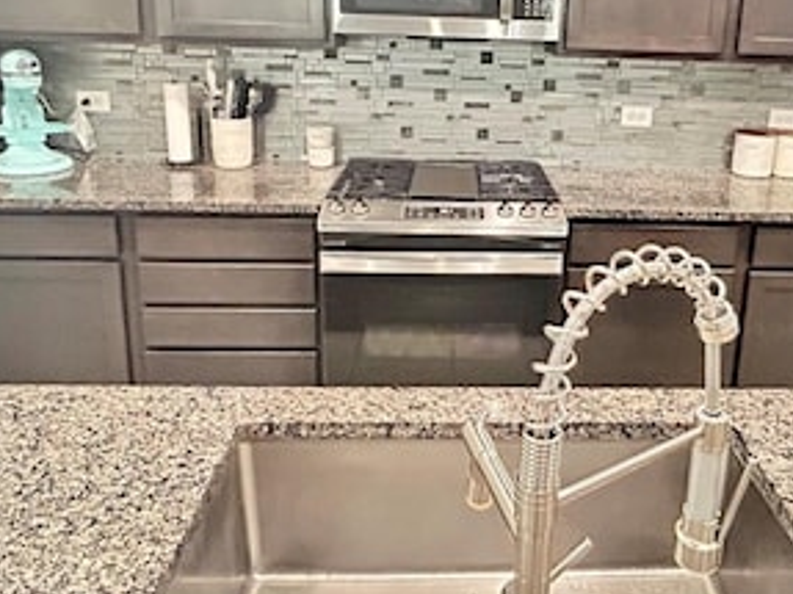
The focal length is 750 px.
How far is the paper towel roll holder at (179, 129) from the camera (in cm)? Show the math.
Endpoints: (178, 81), (183, 166)
Real span ≈ 29.4 cm
Apparent span = sqrt((183 - 178)^2 + (166 - 81)^2) = 85 px
Depth = focal length * real span / apparent span = 750 * 29.4 / 85 = 259.4 cm
